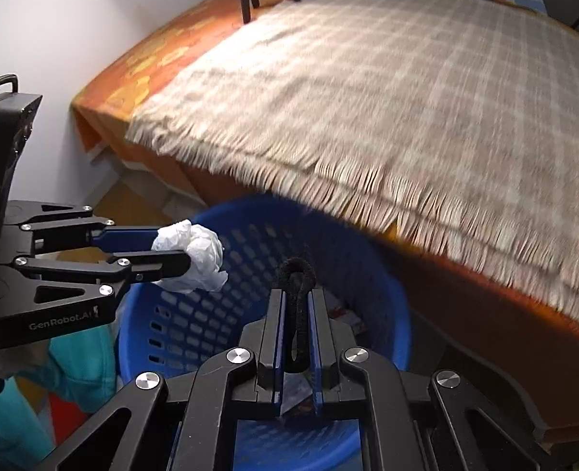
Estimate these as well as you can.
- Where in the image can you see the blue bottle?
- I can't tell, because I don't see any blue bottle.
- Estimate the camera's range to the spot at pixel 344,195. A rough figure will do.
- I'd estimate 190 millimeters.
- Estimate the real-world distance between the spot at pixel 549,250 and the spot at pixel 387,194. A rough figure will do.
- About 118 millimeters, straight-line.
- Can the camera see the beige checked fringed blanket right now? Answer yes or no.
- yes
